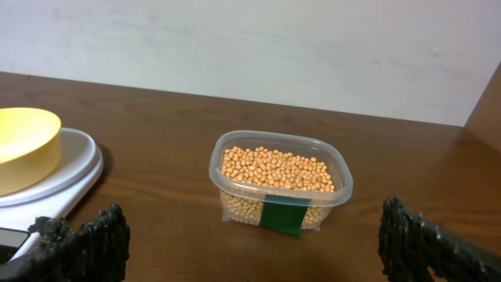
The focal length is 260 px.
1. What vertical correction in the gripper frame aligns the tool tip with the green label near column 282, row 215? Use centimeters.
Down by 11.7 cm.
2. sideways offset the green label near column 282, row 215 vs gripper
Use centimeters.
Right by 3.7 cm.
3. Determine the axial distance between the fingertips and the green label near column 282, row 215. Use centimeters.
14.4 cm.
